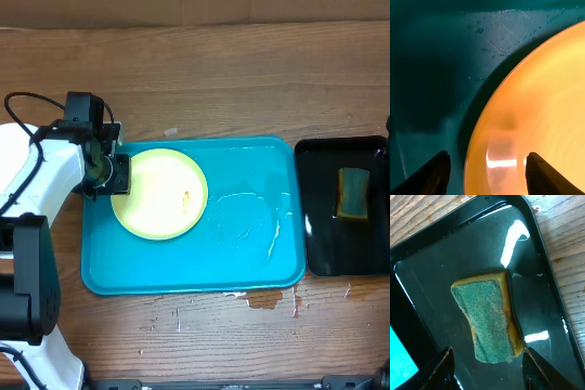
Counting only the direction the gripper points, the green-and-yellow sponge at 489,317 is ahead of the jaw tips by 80 millimetres.
